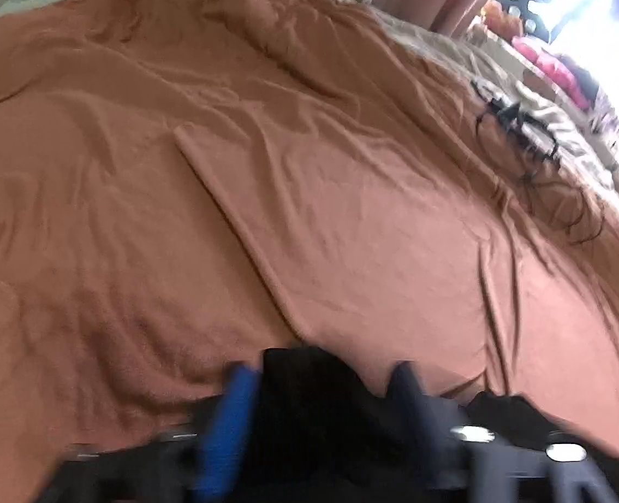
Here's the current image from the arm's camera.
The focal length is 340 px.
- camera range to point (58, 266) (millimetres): 201
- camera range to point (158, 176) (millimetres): 288
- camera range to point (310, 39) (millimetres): 486
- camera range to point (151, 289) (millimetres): 223
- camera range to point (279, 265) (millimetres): 277
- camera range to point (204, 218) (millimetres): 279
